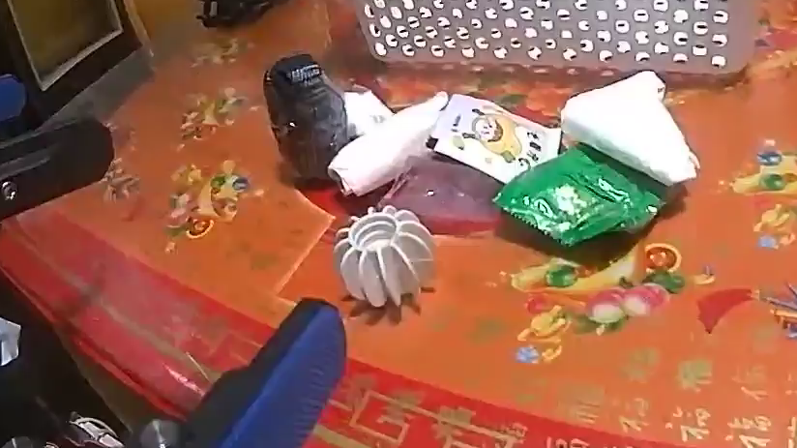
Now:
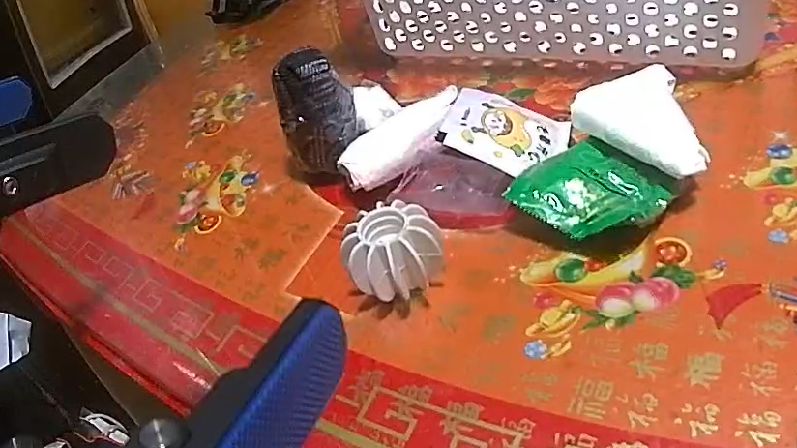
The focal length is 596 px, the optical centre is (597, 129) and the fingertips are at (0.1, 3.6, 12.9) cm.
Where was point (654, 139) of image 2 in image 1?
[644, 145]
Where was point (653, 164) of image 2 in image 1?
[643, 170]
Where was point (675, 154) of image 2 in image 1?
[665, 160]
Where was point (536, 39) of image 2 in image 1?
[526, 45]
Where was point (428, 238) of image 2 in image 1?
[419, 244]
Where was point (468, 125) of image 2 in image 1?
[459, 131]
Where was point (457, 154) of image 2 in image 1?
[449, 160]
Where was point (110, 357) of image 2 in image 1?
[101, 360]
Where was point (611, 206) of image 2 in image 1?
[602, 212]
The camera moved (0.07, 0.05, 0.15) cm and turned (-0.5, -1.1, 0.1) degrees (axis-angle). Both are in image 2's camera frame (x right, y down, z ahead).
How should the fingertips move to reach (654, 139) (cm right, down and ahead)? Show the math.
Same point in image 1: (644, 145)
Lens distortion: small
With the camera's turn undone = (644, 145) rotated by (0.5, 1.1, -0.1) degrees = (656, 140)
Disparity in x = 656 - 654 = 2 px, too small to triangulate
Estimated depth ≈ 27.8 cm
Right of the camera = (x - centre x) × depth / focal length = (654 - 597) × 27.8 / 596 = 2.7 cm
Down from the camera = (y - centre y) × depth / focal length = (139 - 129) × 27.8 / 596 = 0.5 cm
Offset = (right, down, depth) - fingertips = (2.7, 0.5, 27.8) - (0.1, 3.6, 12.9) = (2.6, -3.1, 14.9) cm
Between the fingers? no
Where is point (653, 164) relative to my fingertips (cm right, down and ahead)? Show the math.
Same point in image 1: (643, 170)
Lens distortion: small
With the camera's turn undone = (643, 170) rotated by (0.5, 1.1, -0.1) degrees = (655, 165)
Disparity in x = 655 - 653 = 2 px, too small to triangulate
Estimated depth ≈ 27.6 cm
Right of the camera = (x - centre x) × depth / focal length = (653 - 597) × 27.6 / 596 = 2.6 cm
Down from the camera = (y - centre y) × depth / focal length = (164 - 129) × 27.6 / 596 = 1.6 cm
Offset = (right, down, depth) - fingertips = (2.6, 1.6, 27.6) - (0.1, 3.6, 12.9) = (2.5, -2.0, 14.7) cm
Between the fingers? no
